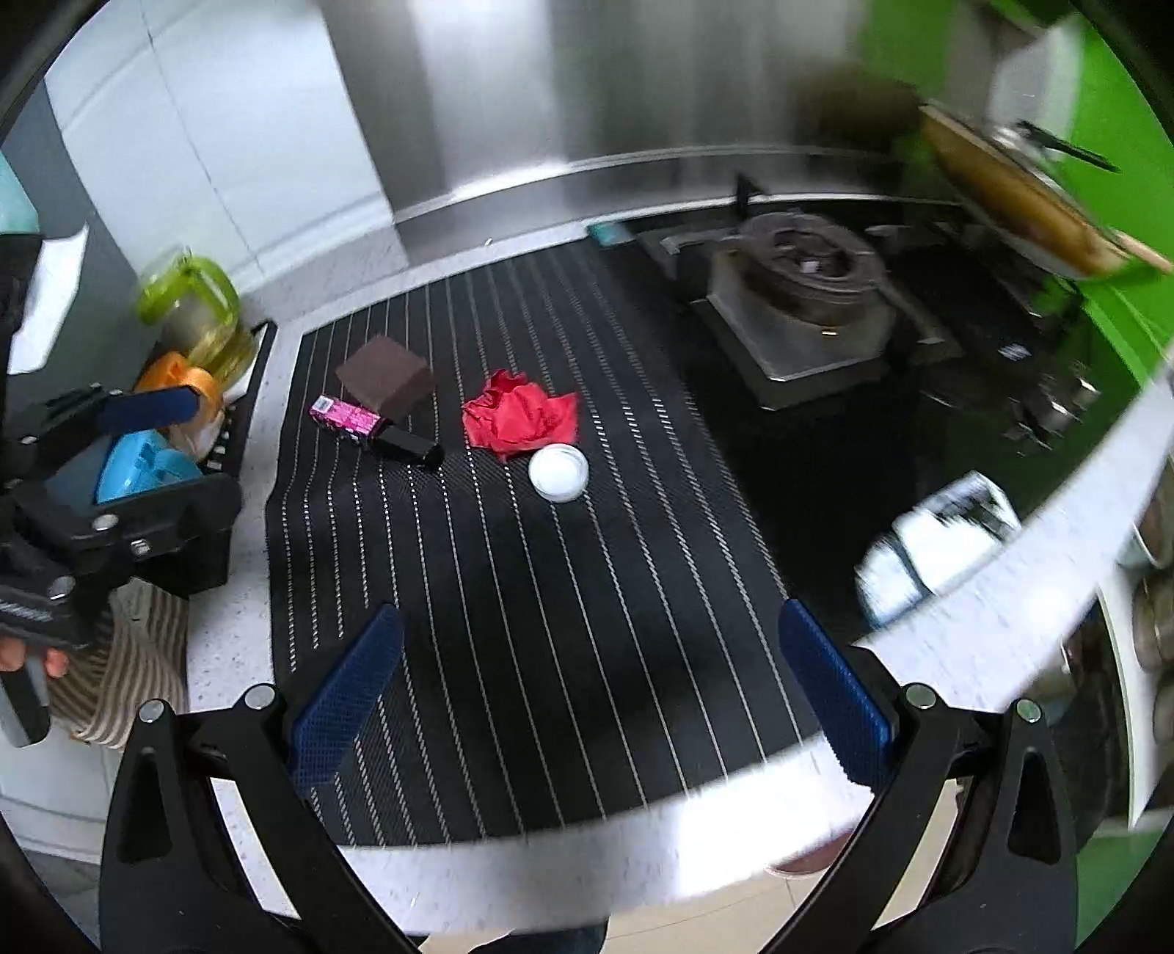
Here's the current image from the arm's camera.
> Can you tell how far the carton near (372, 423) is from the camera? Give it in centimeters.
around 26.8 centimeters
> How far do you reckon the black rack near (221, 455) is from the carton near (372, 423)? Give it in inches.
around 7.6 inches
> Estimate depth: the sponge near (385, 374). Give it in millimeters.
around 290 millimeters
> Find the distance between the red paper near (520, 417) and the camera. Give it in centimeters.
around 23.5 centimeters
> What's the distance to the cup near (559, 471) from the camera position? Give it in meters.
around 0.251 meters
